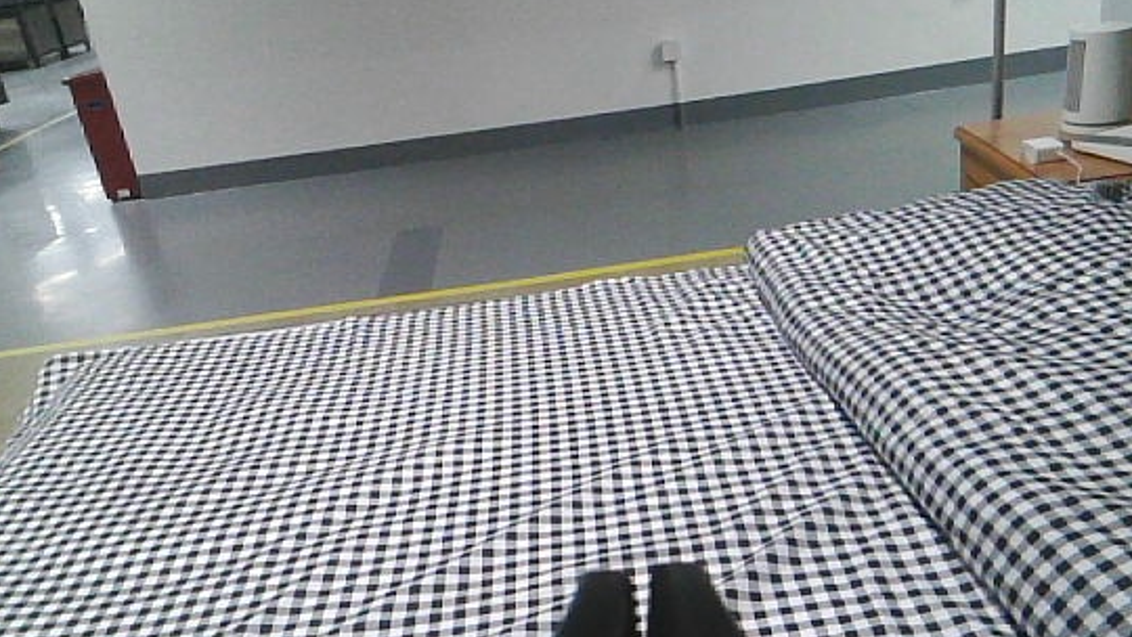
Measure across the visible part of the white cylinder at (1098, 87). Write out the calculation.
Real span ≈ 17.8 cm
Endpoints: (1098, 24), (1098, 124)
Span in pixels = 124 − 24 = 100 px
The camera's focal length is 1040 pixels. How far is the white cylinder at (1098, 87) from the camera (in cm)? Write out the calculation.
Depth = focal length × real span ÷ span in pixels = 1040 × 17.8 ÷ 100 = 185.1 cm
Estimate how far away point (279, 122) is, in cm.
460.7
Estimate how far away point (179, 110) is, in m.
4.549
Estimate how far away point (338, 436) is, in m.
1.194
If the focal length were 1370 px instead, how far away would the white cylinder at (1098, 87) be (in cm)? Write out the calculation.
Depth = focal length × real span ÷ span in pixels = 1370 × 17.8 ÷ 100 = 243.9 cm
